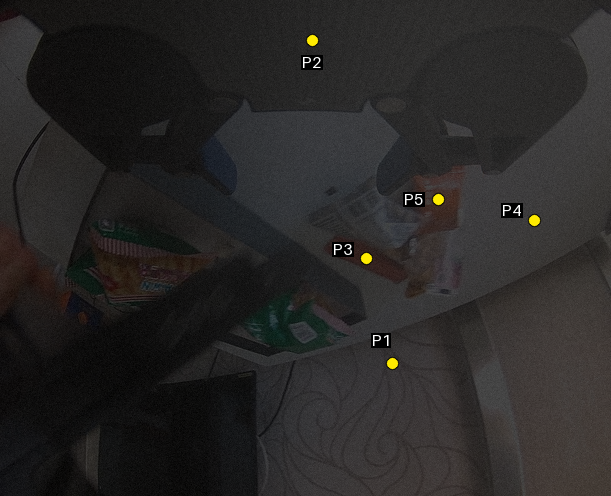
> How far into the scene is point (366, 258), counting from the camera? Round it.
About 11 inches.
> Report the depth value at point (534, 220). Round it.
About 11 inches.
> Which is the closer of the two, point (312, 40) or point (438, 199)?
Point (312, 40).
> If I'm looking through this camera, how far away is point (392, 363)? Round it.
About 22 inches.
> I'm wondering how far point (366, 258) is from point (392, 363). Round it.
About 14 inches.
